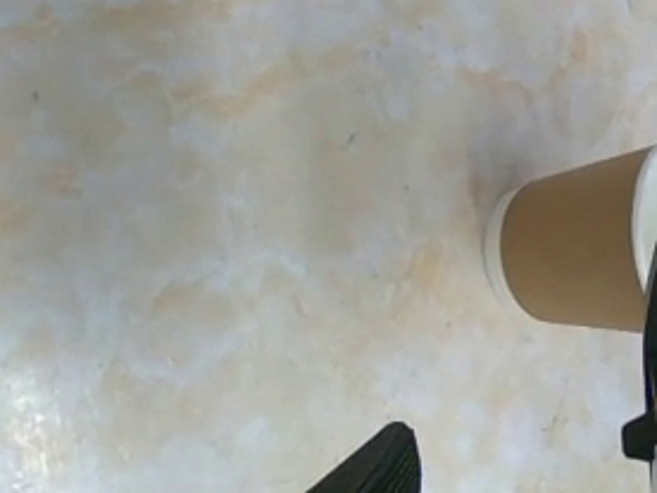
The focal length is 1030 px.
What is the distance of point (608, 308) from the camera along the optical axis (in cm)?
40.7

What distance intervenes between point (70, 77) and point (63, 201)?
0.127 ft

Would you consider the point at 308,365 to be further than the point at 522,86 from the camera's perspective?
No

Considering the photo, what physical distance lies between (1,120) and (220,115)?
0.245 ft

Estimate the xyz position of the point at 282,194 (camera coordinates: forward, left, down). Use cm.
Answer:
(39.3, 1.5, -1.9)

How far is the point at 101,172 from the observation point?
0.350 m

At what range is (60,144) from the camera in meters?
0.342

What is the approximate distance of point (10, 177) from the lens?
333 mm

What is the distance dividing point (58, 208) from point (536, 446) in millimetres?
244

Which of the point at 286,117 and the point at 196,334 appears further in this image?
the point at 286,117

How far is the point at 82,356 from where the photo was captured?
34.0cm

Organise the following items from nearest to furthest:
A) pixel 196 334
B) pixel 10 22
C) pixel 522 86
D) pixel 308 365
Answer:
1. pixel 10 22
2. pixel 196 334
3. pixel 308 365
4. pixel 522 86

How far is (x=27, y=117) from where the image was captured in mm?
337

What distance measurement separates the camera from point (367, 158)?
0.420 meters

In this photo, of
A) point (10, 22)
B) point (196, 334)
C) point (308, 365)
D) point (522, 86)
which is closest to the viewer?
point (10, 22)

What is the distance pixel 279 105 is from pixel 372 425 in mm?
127

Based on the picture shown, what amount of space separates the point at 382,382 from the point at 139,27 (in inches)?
6.22

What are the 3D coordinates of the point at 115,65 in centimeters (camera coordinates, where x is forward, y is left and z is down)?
(35.6, 6.5, -5.7)

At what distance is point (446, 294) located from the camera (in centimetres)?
44.2

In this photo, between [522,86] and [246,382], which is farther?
[522,86]

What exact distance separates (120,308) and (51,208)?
37mm

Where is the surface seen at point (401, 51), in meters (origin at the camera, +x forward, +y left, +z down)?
(0.437, -0.032, -0.081)

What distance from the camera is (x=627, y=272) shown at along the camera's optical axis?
38.6 centimetres
